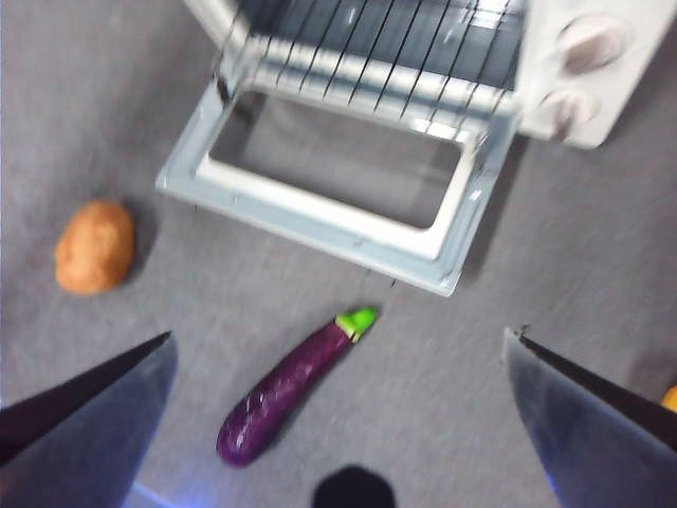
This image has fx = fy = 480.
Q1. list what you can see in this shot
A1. An open white toaster oven with a wire rack, a purple eggplant, a brown potato-like item, part of something orange-yellow at the edge, and the gripper fingers, all over a grey surface.

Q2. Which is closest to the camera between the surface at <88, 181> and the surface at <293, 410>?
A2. surface at <293, 410>

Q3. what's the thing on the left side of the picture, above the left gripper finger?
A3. It's a lumpy, rounded orange-brown item that looks like a potato or a bread roll.

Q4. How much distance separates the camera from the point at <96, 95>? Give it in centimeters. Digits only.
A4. 54.9

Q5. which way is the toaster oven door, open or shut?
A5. open

